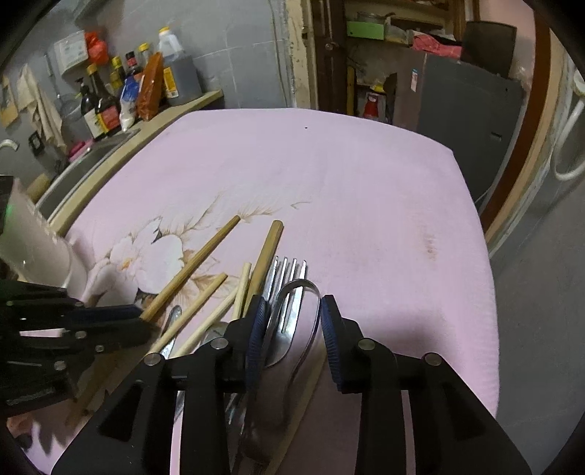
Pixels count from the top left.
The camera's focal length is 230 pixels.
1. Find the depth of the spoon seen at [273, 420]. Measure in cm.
8.7 cm
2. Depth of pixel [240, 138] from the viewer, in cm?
25.1 cm
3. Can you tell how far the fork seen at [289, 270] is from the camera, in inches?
5.5 in
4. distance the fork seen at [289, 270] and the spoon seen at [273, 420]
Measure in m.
0.089 m
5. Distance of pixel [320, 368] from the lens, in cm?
10.3 cm
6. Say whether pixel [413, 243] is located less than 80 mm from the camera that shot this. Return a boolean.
false
